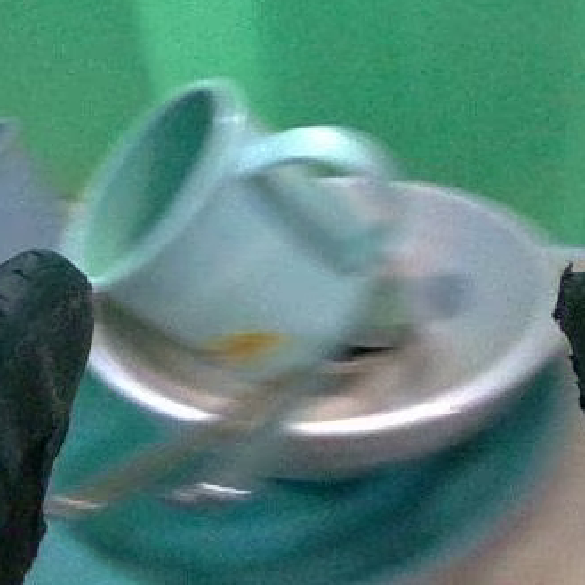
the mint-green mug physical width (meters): 0.072
